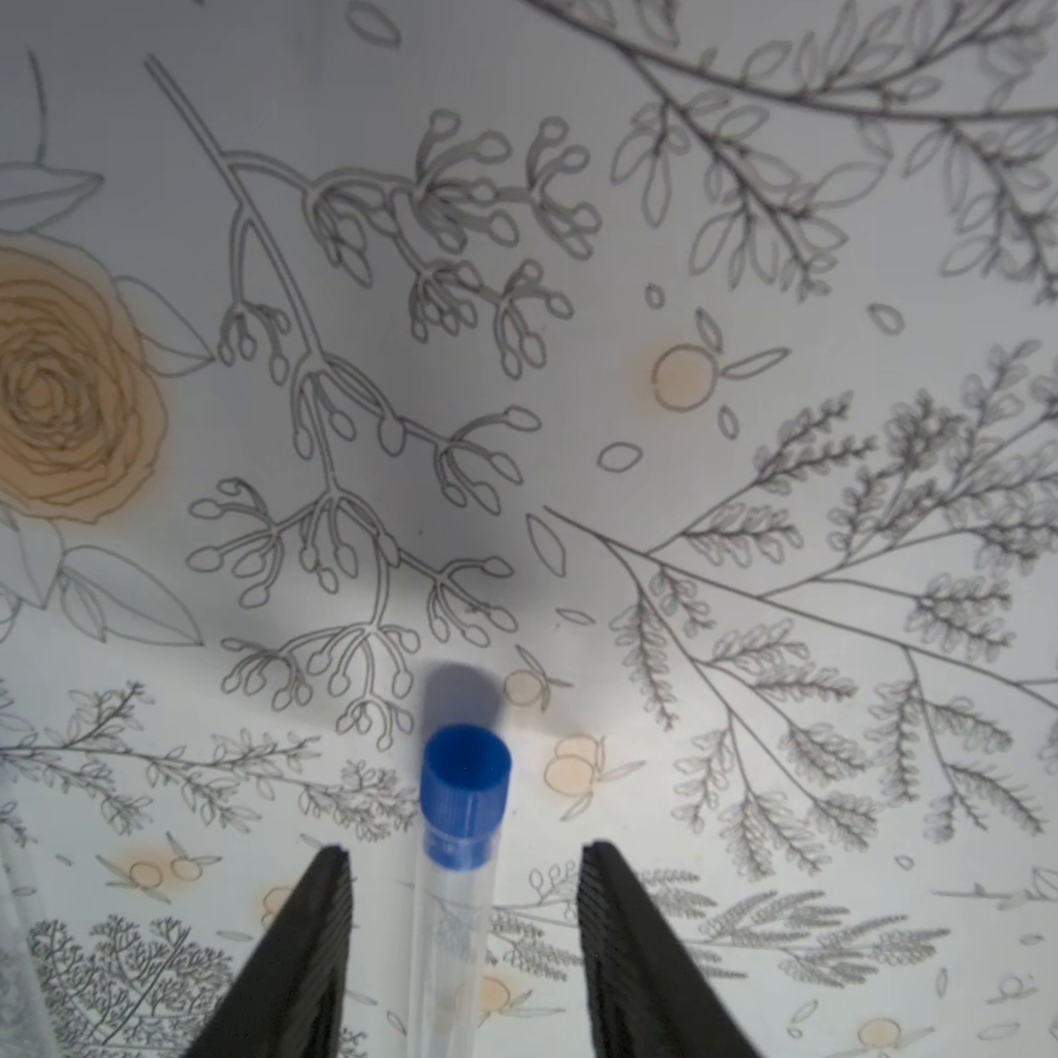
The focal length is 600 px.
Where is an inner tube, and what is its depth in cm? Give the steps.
Pixel: (454, 932)
Endpoints: (417, 893), (490, 899)
Apparent span = √((490 − 417)² + (899 − 893)²) = 73 px
Physical span ≈ 1.5 cm
Distance = focal length × physical span ÷ apparent span = 600 × 1.5 ÷ 73 = 12.3 cm
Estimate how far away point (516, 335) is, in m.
0.086
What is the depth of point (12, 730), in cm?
11.3
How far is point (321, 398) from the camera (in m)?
0.090
